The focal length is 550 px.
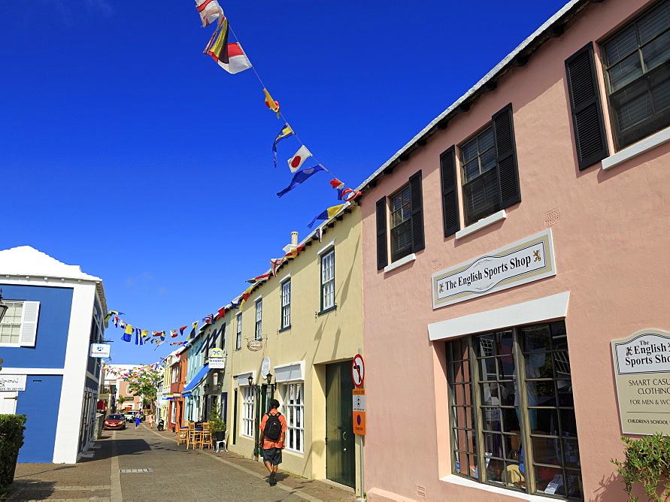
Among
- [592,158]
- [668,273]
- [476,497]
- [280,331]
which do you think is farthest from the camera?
[280,331]

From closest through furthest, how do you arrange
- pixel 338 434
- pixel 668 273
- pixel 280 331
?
pixel 668 273
pixel 338 434
pixel 280 331

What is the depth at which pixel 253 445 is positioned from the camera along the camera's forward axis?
57.2 ft

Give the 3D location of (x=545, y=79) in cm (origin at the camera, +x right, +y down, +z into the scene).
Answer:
(247, -201, 637)

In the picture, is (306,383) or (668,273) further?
(306,383)

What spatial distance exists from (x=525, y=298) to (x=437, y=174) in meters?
2.73

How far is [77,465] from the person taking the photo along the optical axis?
15936 millimetres

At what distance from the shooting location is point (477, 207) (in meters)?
7.41

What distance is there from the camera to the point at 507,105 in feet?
22.8

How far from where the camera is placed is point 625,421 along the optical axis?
16.2ft

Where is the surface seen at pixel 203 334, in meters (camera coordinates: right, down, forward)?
(-7.25, 4.58, 30.13)

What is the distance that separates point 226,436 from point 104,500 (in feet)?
39.1

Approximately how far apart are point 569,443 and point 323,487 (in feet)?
21.8

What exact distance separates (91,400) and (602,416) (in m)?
21.9

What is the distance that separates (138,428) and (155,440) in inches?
873

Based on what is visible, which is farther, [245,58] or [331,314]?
[331,314]

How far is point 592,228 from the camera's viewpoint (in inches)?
218

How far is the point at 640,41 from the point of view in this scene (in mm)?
5297

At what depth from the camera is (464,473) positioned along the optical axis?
7.36 metres

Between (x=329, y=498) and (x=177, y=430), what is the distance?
95.4ft

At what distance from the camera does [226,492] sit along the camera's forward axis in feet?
35.7

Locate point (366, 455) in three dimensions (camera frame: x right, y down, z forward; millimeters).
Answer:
(563, 3629, 9690)
